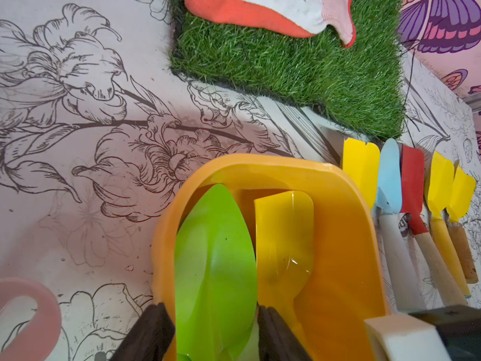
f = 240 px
### Work out how far the gripper fingertips are from the scoop at [215, 262].
[A] 3 centimeters
[B] 6 centimeters
[A] 3 centimeters

### Measure the sideways offset of the white handle at [392, 231] from the jaws.
[A] right by 21 centimeters
[B] left by 21 centimeters
[A] right by 21 centimeters

### I need to line up with the shallow yellow plastic storage box at [341, 297]. How far sideways?
[A] right by 9 centimeters
[B] left by 9 centimeters
[A] right by 9 centimeters

### The shallow yellow plastic storage box at [341, 297]: how far in front of the fingers, along the direction the hand points?
[A] 6 centimeters
[B] 3 centimeters
[C] 2 centimeters
[A] 6 centimeters

### how far forward must the claw go to be level with the white handle at [392, 231]
[A] 105 centimeters
[B] 17 centimeters
[C] 31 centimeters
[D] 57 centimeters
[B] 17 centimeters

